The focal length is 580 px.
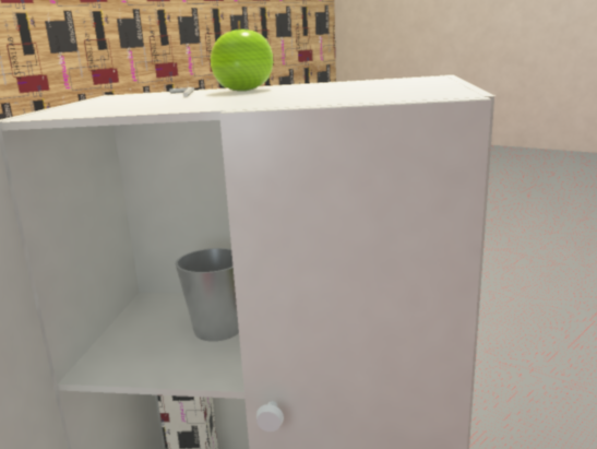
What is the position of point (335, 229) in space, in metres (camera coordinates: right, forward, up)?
(0.033, 0.528, -0.005)

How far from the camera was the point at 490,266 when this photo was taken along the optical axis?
1719 mm

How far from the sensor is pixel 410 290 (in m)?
0.537

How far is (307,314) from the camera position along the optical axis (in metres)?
0.556

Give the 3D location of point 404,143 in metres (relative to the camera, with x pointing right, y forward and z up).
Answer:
(0.088, 0.499, 0.067)

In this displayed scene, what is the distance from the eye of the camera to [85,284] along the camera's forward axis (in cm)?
70.8

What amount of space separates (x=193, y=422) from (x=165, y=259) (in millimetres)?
244

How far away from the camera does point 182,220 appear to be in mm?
834

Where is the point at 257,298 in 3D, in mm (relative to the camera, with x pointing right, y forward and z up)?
(-40, 557, -72)

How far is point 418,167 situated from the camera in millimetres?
503

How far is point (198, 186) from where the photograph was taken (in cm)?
81.6

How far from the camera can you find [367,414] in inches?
22.92

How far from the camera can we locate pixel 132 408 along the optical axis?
0.842 m
